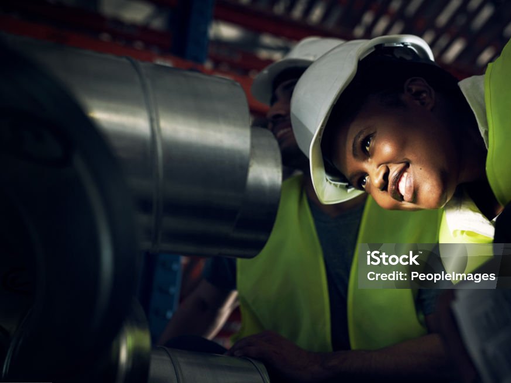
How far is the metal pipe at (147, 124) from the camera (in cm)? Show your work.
Edge pixels: (7, 40), (261, 249)
Real span ≈ 31.0 cm
Apparent span = √((261 - 7)² + (249 - 40)²) = 329 px
Focal length ≈ 530 px
Distance from the camera = focal length · real span / apparent span = 530 · 31.0 / 329 = 49.9 cm
